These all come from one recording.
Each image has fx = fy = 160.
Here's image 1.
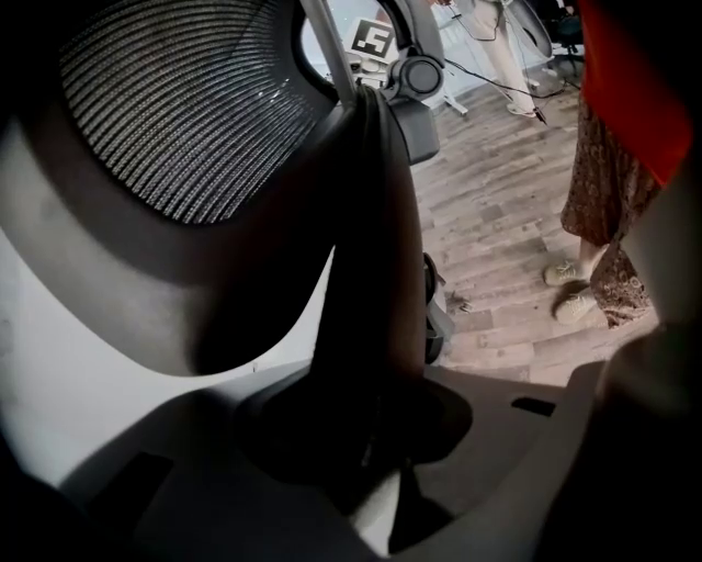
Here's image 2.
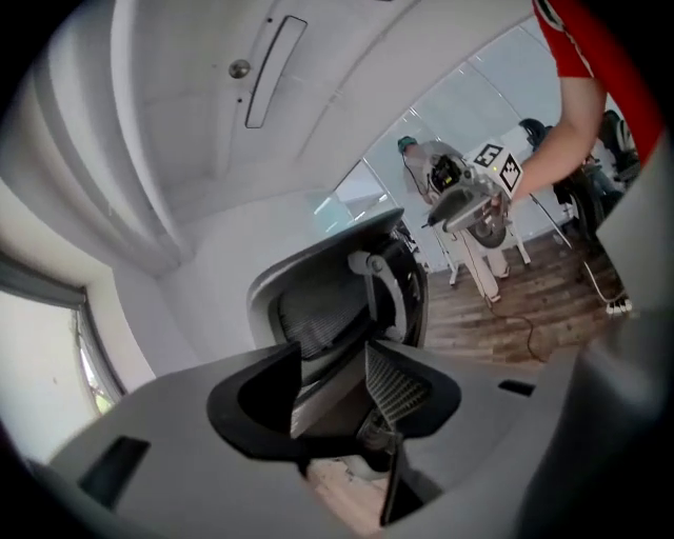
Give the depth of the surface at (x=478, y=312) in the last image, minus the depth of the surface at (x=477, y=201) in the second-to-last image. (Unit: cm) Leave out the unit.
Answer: 28.0
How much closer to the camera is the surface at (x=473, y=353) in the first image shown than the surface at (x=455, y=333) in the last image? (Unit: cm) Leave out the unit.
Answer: 44.1
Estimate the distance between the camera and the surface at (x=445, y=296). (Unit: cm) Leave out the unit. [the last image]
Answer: 173.0
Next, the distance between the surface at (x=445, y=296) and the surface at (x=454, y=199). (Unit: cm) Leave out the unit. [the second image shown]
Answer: 190.0
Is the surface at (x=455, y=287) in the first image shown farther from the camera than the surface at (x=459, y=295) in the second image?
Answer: no
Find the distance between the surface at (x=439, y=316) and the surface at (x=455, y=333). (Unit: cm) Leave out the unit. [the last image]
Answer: 36.8
